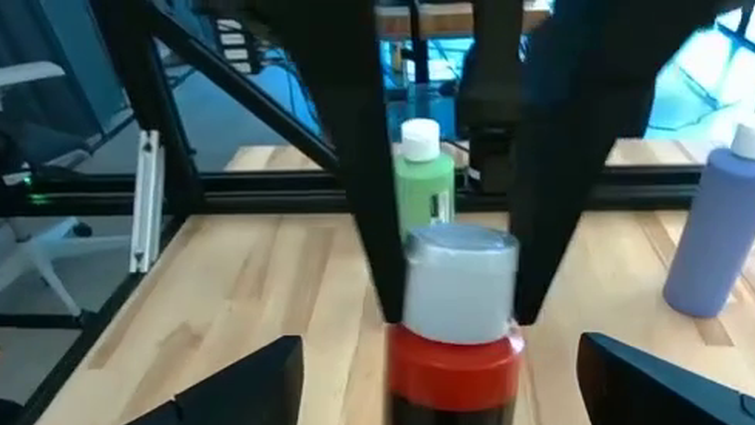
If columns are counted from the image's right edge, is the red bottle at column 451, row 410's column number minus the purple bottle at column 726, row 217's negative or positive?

positive

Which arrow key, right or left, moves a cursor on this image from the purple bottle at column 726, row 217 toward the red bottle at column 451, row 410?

left

